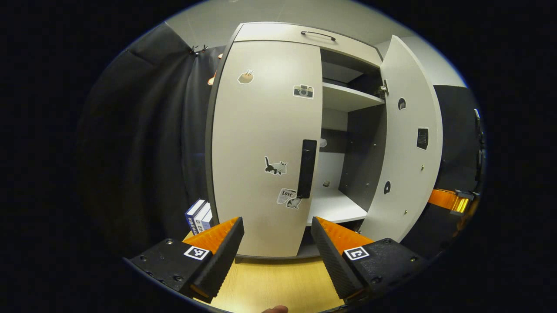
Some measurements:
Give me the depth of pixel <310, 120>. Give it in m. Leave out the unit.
0.296
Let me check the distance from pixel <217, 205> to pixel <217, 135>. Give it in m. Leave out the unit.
0.200
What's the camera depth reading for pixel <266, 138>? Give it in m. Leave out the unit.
0.298
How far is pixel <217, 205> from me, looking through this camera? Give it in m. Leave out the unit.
0.318
